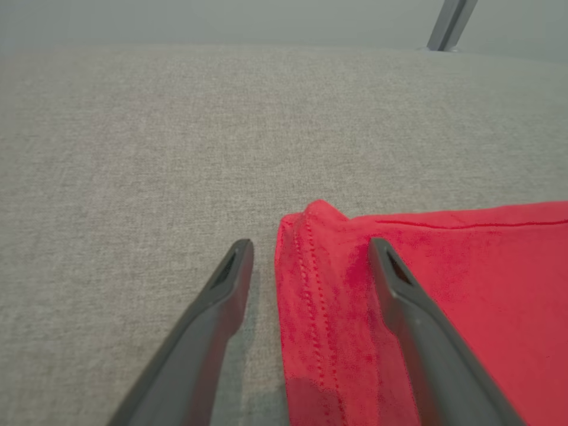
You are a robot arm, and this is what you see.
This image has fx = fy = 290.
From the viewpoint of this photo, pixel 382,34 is 52.2 cm away.
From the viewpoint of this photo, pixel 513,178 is 15.6 cm away.
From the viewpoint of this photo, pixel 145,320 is 11.3 cm away.
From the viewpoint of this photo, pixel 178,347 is 6.5 cm away.
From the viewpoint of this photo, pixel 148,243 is 13.3 cm away.
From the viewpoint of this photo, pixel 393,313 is 7.6 cm away.
